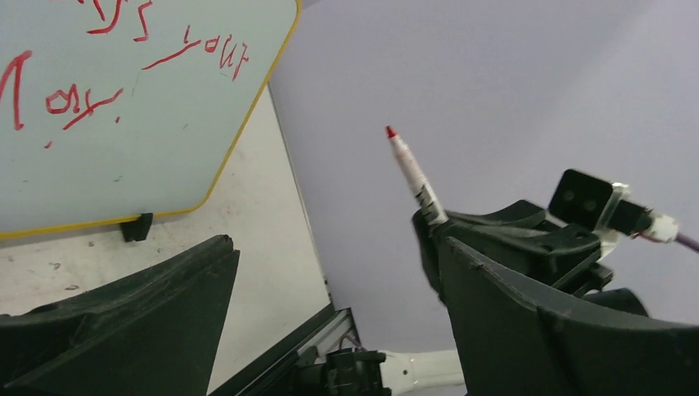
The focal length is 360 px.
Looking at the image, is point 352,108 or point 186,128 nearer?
point 186,128

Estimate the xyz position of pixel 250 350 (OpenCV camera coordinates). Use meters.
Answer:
(-0.137, 0.207, 0.499)

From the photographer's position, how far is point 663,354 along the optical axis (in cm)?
4.5

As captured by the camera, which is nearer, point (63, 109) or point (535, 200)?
point (63, 109)

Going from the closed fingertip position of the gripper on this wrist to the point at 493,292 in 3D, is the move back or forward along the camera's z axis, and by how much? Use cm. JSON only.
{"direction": "back", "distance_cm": 5.8}

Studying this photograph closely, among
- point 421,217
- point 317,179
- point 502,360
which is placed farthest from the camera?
point 317,179

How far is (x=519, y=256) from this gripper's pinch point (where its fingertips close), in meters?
0.13

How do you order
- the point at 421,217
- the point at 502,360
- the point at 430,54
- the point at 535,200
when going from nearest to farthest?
1. the point at 502,360
2. the point at 421,217
3. the point at 535,200
4. the point at 430,54

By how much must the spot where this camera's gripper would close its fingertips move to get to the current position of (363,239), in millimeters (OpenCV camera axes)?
(41, 69, 680)

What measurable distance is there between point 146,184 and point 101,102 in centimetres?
10.4

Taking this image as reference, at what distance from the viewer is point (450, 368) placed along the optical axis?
1.709 ft

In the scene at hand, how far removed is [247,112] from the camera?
1.376ft

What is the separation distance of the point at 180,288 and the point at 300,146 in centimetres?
79.9

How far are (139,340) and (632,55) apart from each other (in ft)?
2.89

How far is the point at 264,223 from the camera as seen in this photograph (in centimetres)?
63.4

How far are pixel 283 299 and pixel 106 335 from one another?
0.57 metres

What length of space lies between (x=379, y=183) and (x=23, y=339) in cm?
77.7

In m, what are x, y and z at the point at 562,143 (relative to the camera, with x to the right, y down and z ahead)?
(0.427, -0.116, 0.702)

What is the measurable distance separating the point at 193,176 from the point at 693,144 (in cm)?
83.7

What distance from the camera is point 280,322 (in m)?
0.59

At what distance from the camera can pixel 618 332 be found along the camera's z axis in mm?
49

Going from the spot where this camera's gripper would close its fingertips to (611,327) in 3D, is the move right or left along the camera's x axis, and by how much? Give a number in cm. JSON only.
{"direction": "right", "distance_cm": 4.3}

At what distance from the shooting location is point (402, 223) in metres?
0.80

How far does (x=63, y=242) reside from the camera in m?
0.32

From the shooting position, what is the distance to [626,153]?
0.67 meters

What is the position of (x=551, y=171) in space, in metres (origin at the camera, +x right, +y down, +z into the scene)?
(0.408, -0.062, 0.707)

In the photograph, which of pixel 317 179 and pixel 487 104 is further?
pixel 317 179
